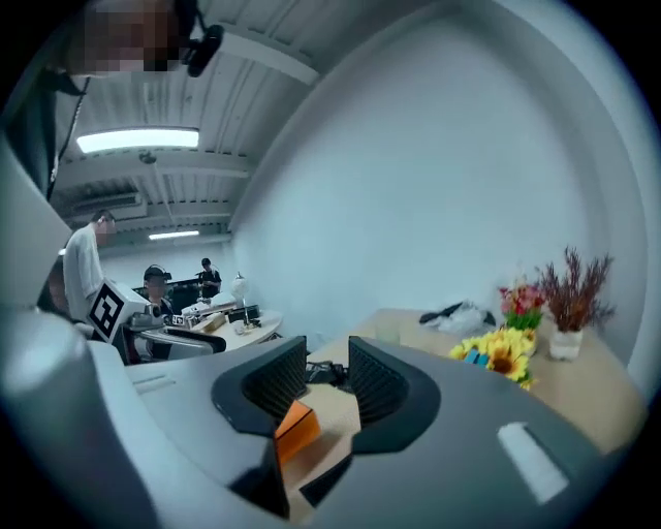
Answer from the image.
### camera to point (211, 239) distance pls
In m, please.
3.56 m

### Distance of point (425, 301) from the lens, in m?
0.78 m

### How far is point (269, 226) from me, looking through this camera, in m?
1.98 m

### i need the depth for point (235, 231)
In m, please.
3.26 m

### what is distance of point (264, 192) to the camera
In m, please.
1.95 m

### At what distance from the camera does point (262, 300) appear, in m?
2.61 m

